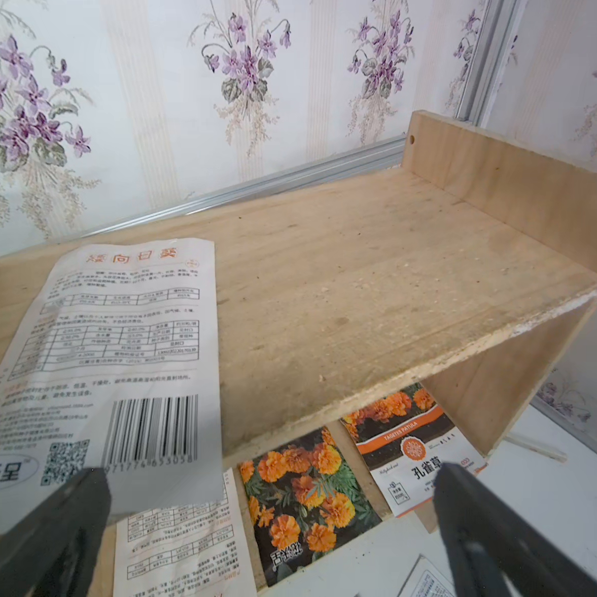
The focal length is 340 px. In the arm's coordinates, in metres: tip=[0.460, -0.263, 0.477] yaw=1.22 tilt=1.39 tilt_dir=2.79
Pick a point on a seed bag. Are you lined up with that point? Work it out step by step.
Seed bag: at (117, 357)
Where the gripper would land, going straight down: (273, 534)
Gap right in the picture ≈ -0.078 m
Gap up in the picture ≈ 0.071 m
Picture right, in the arm's axes = (cos(yaw), sin(yaw)) = (cos(1.22), sin(1.22)) = (0.344, 0.939)
Picture up, in the arm's axes = (-sin(yaw), cos(yaw)) = (-0.939, 0.344)
Move = gap right * picture right + gap up * picture up = -0.078 * (0.344, 0.939) + 0.071 * (-0.939, 0.344) = (-0.094, -0.049) m
New position = tip + move = (0.460, -0.263) + (-0.094, -0.049) = (0.366, -0.312) m
Length of the move = sqrt((-0.094)^2 + (-0.049)^2) = 0.106 m
Lined up (within 0.02 m)? 0.106 >= 0.02, so no
